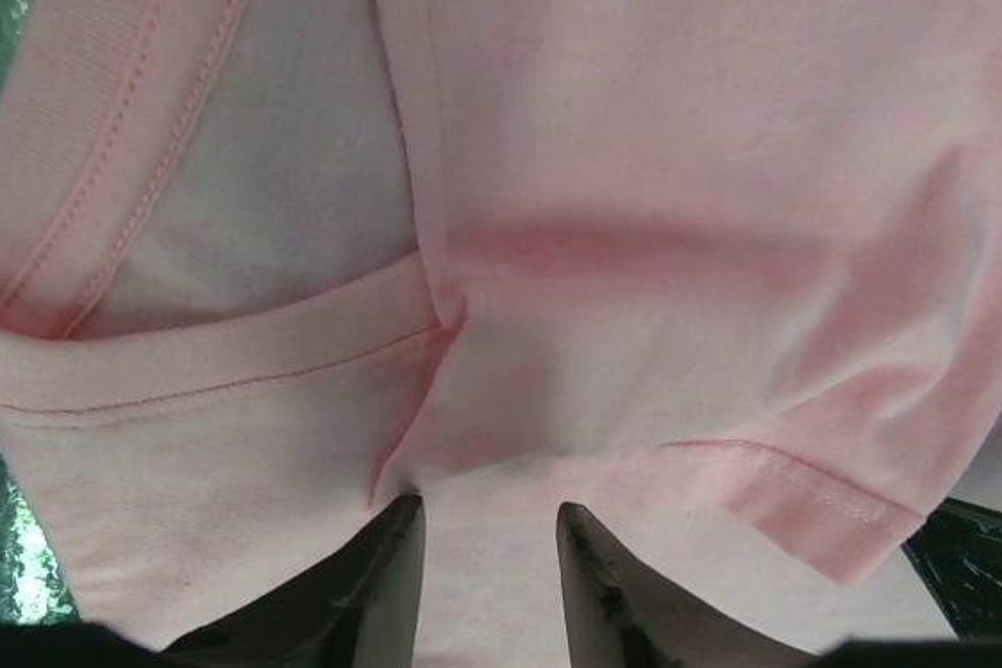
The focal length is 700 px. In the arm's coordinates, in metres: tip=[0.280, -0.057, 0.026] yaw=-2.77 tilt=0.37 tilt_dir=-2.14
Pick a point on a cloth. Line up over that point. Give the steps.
Cloth: pixel (697, 267)
Going straight down, the gripper lands at: (477, 485)
Gap right in the picture ≈ 0.046 m
Gap up in the picture ≈ 0.047 m
Picture right, in the arm's axes = (cos(yaw), sin(yaw)) = (cos(-2.77), sin(-2.77)) = (-0.932, -0.363)
Picture up, in the arm's axes = (-sin(yaw), cos(yaw)) = (0.363, -0.932)
Move = gap right · picture right + gap up · picture up = 0.046 · (-0.932, -0.363) + 0.047 · (0.363, -0.932) = (-0.026, -0.061) m
Target = tip + move = (0.280, -0.057) + (-0.026, -0.061) = (0.254, -0.118) m
Distance to move = √((-0.026)² + (-0.061)²) = 0.066 m
Lined up already (within 0.02 m)? 0.066 ≥ 0.02, so no
